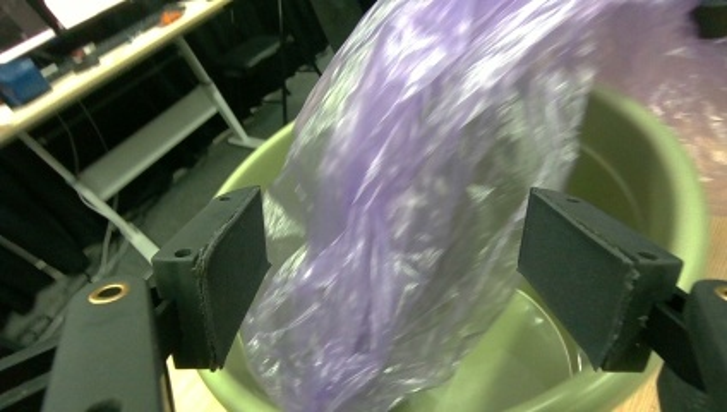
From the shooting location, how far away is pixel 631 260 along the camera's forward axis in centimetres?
6.6

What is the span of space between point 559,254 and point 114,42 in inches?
70.16

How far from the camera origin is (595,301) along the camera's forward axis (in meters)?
0.074

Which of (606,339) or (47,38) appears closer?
(606,339)

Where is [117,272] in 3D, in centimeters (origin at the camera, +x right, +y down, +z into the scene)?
(-110.7, 29.6, 166.4)

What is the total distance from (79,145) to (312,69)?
1227mm

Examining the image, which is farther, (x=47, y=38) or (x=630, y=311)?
(x=47, y=38)

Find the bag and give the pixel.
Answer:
(429,187)

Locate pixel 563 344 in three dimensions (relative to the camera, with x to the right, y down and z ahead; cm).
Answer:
(15.5, 10.7, 28.6)

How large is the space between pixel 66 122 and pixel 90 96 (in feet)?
0.493

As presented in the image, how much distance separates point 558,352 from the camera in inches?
11.14

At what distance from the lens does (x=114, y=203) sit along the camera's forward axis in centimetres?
181.4

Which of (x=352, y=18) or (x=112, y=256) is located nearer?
(x=352, y=18)

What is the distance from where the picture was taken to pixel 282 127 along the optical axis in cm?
208.0

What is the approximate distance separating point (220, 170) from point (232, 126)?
252mm

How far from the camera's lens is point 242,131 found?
205.9cm

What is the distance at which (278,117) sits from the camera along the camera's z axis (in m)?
2.168

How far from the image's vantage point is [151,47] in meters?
1.291
